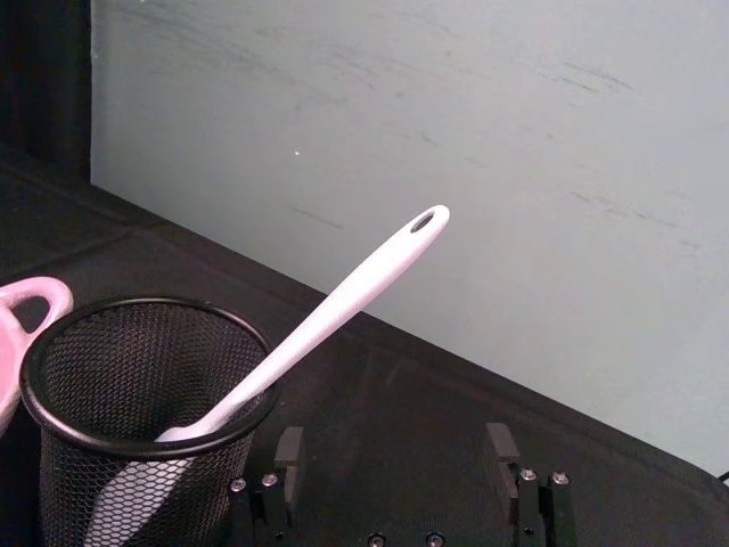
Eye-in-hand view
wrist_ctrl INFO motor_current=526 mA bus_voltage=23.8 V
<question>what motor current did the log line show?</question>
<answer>526 mA</answer>
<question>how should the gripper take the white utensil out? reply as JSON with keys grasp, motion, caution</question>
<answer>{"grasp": "close on the exposed handle above the rim", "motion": "pull up along the handle's tilt until the lower end clears the rim", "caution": "avoid dragging on the mesh cup, it could tip"}</answer>
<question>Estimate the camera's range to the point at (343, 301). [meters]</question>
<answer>0.166m.</answer>
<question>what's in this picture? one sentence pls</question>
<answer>A white long-handled utensil stands in a black mesh cup on a dark cloth, with part of a pink object at the left edge and gripper fingers at the bottom.</answer>
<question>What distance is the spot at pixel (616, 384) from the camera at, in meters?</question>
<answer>0.703m.</answer>
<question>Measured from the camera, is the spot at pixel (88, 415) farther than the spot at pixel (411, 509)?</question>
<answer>No.</answer>
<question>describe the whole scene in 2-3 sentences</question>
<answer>A round black wire-mesh holder sits on a black cloth with a white utensil leaning out of it, and a pink item with a looped handle is partly visible at the left. Behind them is a plain grey panel with some scuff marks. Two dark gripper fingers with screws show at the bottom of the frame.</answer>
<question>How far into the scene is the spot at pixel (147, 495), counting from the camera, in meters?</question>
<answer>0.150m.</answer>
